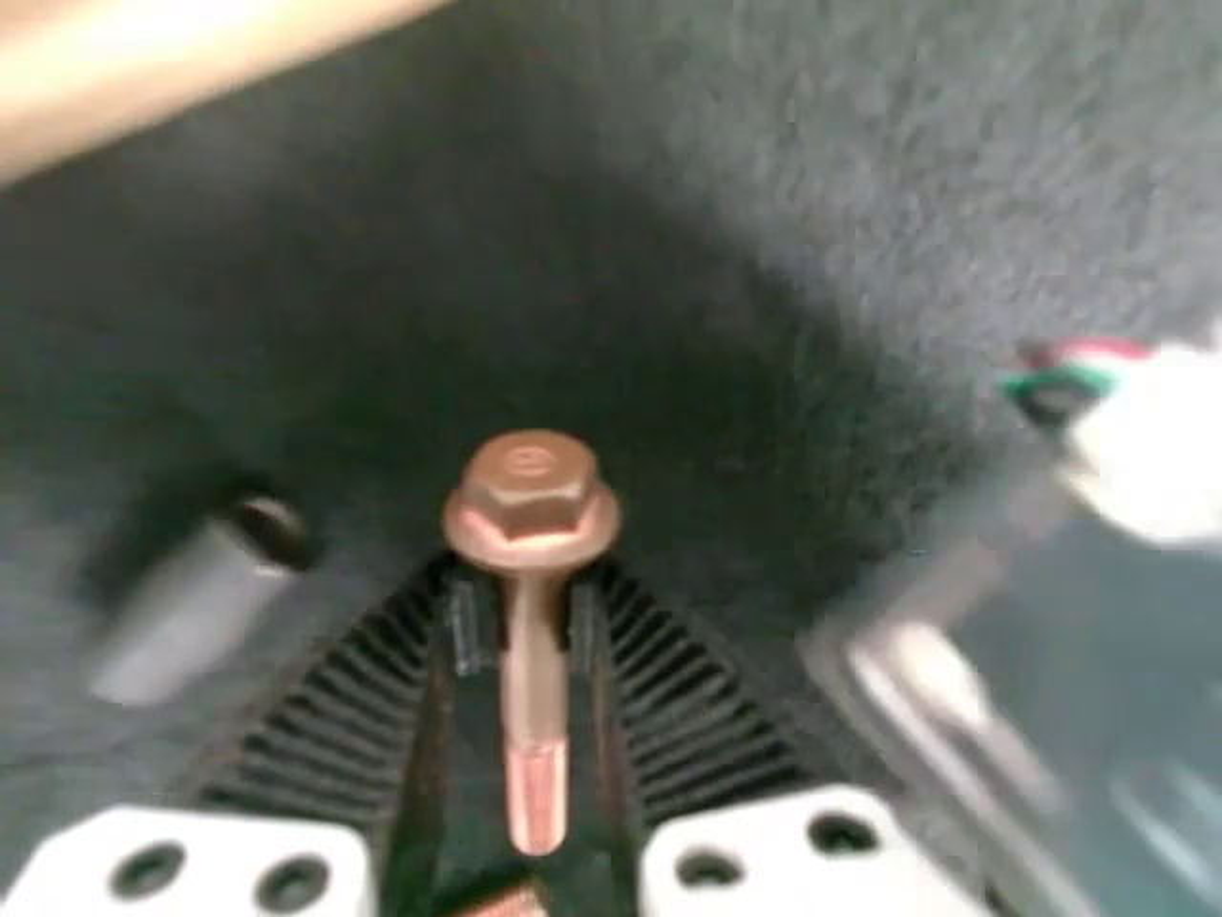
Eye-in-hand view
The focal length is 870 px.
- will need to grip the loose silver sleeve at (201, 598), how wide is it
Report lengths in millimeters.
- 19 millimeters
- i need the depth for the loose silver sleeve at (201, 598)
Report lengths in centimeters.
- 14.1 centimeters
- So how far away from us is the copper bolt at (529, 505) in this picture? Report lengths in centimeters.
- 10.9 centimeters
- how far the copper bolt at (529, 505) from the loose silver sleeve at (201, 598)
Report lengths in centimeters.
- 6.6 centimeters
